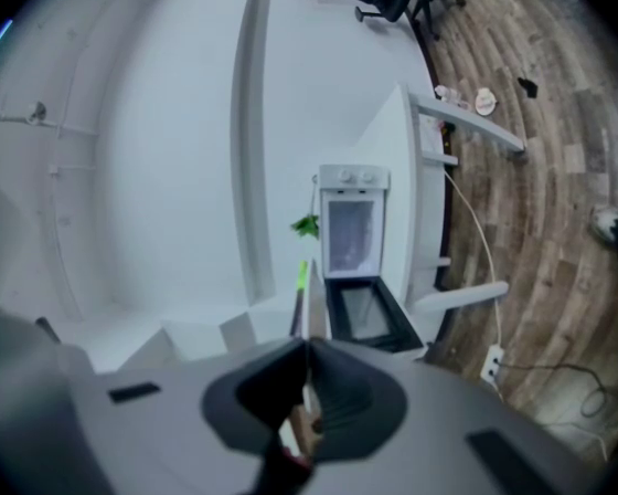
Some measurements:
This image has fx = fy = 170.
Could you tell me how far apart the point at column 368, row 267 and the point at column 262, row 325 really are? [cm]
I'd say 82.0 cm.

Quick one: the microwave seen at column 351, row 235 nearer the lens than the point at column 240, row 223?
Yes

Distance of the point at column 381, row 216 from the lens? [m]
0.594 m, roughly.

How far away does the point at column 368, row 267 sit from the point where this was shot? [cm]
Depth: 67.1 cm.

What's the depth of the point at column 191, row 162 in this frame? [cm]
I'd say 87.8 cm.

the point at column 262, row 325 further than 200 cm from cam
No

